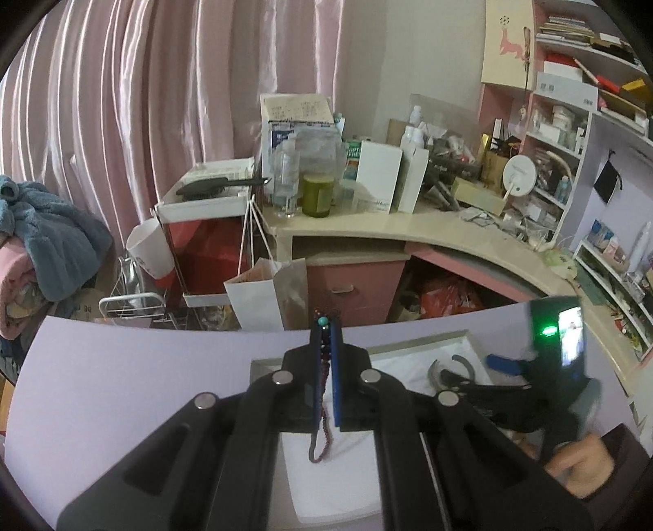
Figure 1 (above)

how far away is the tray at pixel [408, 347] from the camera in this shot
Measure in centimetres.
Approx. 29.6 cm.
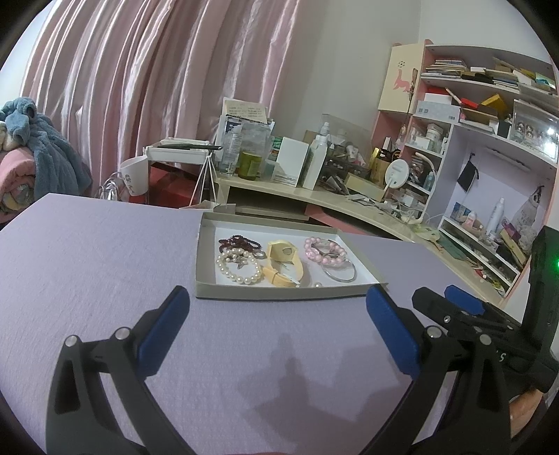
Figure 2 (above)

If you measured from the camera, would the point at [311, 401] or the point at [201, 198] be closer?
The point at [311, 401].
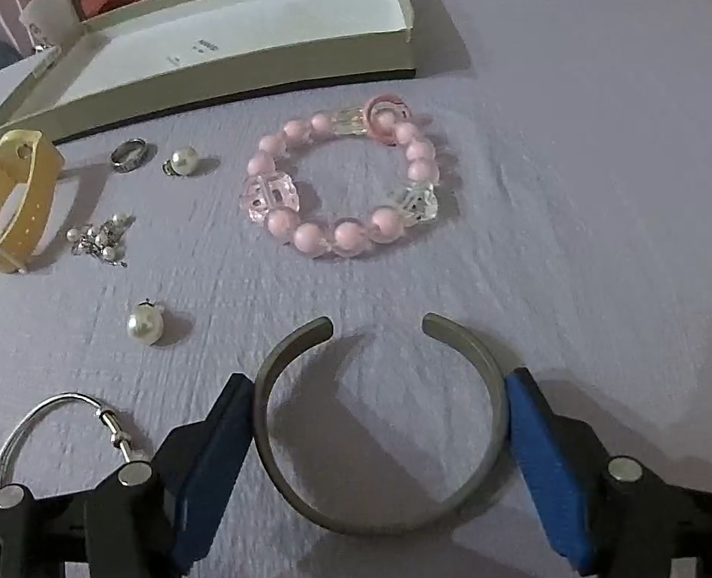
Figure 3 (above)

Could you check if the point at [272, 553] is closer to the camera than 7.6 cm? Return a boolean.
False
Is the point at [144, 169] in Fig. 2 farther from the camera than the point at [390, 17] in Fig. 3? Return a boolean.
True
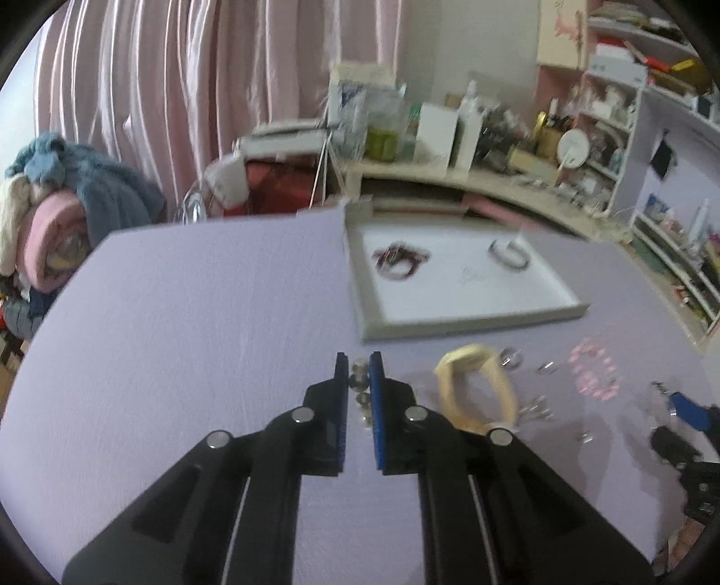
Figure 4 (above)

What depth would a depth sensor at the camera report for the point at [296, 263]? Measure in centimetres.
Approx. 31.3 cm.
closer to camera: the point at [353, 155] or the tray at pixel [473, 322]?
The tray at pixel [473, 322].
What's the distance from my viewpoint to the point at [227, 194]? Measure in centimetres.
Approx. 53.1 cm.
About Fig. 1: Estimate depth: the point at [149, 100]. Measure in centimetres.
Approx. 50.3 cm.
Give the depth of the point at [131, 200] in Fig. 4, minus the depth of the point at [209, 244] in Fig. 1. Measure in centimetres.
9.4 cm.
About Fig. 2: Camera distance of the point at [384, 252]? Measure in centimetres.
Approx. 49.1 cm.
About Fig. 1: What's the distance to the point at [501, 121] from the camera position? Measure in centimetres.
Approx. 82.0 cm.
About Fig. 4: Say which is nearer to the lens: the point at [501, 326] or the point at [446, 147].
The point at [501, 326].
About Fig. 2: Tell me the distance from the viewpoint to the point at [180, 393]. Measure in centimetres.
Approx. 12.6 cm.
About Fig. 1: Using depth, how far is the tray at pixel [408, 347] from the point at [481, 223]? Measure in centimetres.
Approx. 65.2 cm.
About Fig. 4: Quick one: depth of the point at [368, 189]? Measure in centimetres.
Approx. 71.5 cm.
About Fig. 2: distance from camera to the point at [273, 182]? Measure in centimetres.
Approx. 83.5 cm.
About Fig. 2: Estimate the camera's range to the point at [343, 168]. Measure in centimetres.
Approx. 109.3 cm.
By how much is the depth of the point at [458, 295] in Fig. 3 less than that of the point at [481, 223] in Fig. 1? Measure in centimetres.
57.9 cm.
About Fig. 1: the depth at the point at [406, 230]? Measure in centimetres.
Approx. 62.3 cm.
